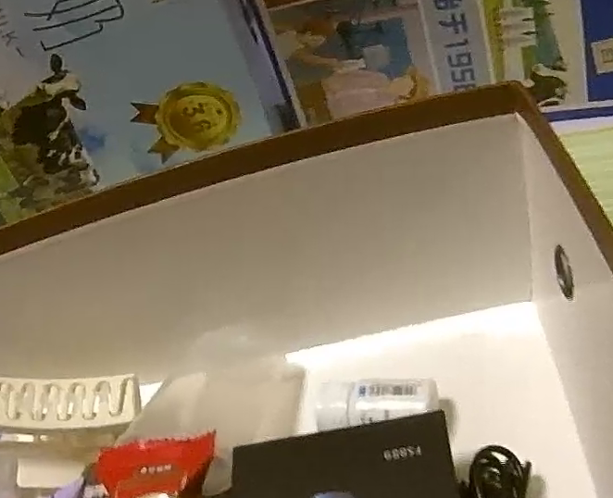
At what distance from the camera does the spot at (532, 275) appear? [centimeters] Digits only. 30.2
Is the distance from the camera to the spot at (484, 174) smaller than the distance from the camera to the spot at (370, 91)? yes
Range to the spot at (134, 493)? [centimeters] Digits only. 22.9
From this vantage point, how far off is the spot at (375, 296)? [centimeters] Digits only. 30.5
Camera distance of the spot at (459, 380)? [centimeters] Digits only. 29.3
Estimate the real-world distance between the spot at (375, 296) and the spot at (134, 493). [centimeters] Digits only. 13.6
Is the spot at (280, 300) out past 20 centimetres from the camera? yes
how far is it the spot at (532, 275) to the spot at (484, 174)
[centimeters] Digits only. 6.3
